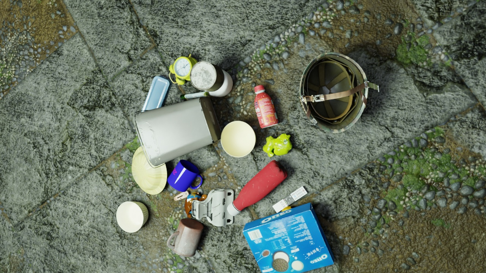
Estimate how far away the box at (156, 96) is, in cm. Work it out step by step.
Edge pixels: (160, 76), (144, 111)
Actual size ~ 14.5 cm
Apparent size = sqrt((160 - 144)**2 + (111 - 76)**2) = 38 px
Focal length ~ 350 px
Depth = focal length * actual size / apparent size = 350 * 14.5 / 38 = 133.6 cm
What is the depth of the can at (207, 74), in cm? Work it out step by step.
Edge pixels: (190, 76), (224, 76)
Actual size ~ 10.9 cm
Apparent size = 224 - 190 = 34 px
Depth = focal length * actual size / apparent size = 350 * 10.9 / 34 = 112.2 cm
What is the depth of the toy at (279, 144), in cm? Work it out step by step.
Edge pixels: (262, 149), (291, 143)
Actual size ~ 9.7 cm
Apparent size = sqrt((291 - 262)**2 + (149 - 143)**2) = 30 px
Depth = focal length * actual size / apparent size = 350 * 9.7 / 30 = 113.2 cm
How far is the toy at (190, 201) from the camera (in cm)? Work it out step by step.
Edge pixels: (206, 194), (187, 217)
Actual size ~ 10.5 cm
Apparent size = sqrt((206 - 187)**2 + (217 - 194)**2) = 30 px
Depth = focal length * actual size / apparent size = 350 * 10.5 / 30 = 122.5 cm
